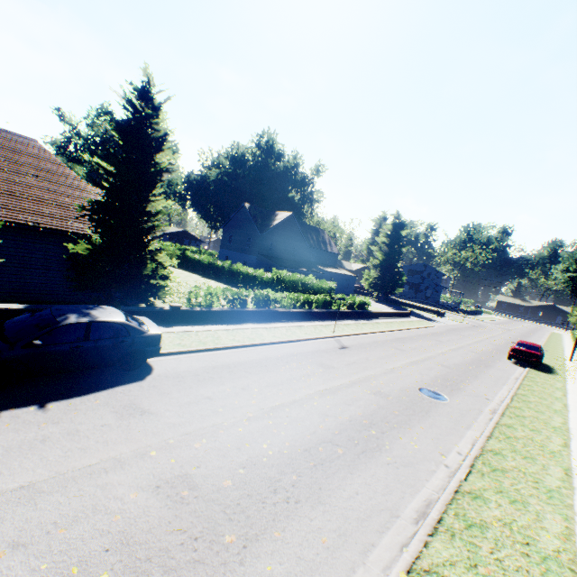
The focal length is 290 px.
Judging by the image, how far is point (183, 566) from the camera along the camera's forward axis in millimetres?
3885

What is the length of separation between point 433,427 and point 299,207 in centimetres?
5094

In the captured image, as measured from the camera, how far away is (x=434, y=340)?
79.3 ft

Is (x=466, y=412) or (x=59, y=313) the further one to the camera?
(x=466, y=412)

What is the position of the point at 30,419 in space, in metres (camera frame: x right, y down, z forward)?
(-5.34, 2.71, 5.96)

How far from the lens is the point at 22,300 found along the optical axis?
1310 centimetres

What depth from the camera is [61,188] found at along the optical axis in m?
14.8

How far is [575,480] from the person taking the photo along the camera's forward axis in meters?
7.62

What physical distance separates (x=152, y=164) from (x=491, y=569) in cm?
1573

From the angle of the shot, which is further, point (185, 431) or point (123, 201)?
point (123, 201)

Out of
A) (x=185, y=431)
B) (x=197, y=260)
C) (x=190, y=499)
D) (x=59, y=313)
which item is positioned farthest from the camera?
(x=197, y=260)

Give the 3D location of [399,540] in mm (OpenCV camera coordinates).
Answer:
(1912, 4326, 4953)

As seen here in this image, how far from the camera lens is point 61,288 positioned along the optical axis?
14000mm

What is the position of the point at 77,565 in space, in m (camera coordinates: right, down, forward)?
(-2.67, 3.51, 3.65)

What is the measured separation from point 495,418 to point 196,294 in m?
14.1

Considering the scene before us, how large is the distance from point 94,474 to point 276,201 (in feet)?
182

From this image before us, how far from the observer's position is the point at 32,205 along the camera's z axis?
1319 centimetres

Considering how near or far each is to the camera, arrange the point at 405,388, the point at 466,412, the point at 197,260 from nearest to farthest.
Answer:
the point at 466,412 < the point at 405,388 < the point at 197,260

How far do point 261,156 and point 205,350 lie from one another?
56.0 meters

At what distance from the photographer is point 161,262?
13766mm

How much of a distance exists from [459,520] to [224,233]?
47.7 m

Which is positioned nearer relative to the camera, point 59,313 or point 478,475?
point 478,475

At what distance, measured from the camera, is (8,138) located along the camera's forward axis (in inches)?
583
